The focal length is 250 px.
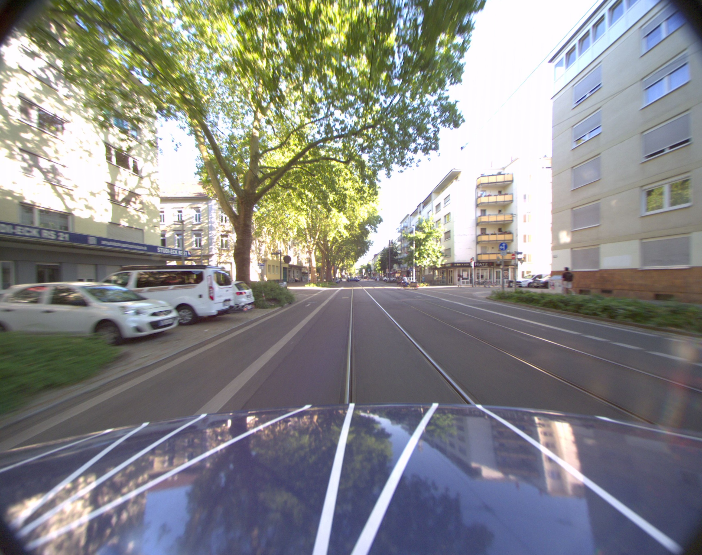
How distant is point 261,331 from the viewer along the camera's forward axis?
8175 millimetres

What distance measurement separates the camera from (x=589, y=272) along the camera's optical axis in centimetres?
1564

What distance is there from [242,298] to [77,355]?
688 cm

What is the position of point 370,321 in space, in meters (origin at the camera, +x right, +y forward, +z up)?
(0.65, 9.00, -1.51)

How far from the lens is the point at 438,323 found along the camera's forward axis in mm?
8689

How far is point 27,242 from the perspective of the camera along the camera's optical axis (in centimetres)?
1291

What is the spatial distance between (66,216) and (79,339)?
15.2 m

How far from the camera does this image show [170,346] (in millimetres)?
6405

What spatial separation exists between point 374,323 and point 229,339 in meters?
4.64

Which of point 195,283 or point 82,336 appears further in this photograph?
point 195,283

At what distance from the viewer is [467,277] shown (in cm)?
3647

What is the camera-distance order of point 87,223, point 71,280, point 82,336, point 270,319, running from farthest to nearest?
point 87,223 > point 71,280 > point 270,319 > point 82,336

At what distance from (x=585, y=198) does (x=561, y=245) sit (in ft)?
10.9

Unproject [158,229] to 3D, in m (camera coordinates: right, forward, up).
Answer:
(-17.05, 21.64, 4.47)

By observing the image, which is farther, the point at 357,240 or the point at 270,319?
the point at 357,240

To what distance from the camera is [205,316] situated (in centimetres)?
833

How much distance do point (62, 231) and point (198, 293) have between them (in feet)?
47.4

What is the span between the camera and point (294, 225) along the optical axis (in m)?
31.4

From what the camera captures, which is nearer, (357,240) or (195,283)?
(195,283)

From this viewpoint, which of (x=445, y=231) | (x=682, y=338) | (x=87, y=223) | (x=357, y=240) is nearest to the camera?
(x=682, y=338)

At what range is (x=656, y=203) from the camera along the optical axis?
12.5 metres

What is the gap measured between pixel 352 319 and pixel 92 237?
1677cm

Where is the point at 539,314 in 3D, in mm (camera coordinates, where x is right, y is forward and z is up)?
(8132, 10738, -1504)
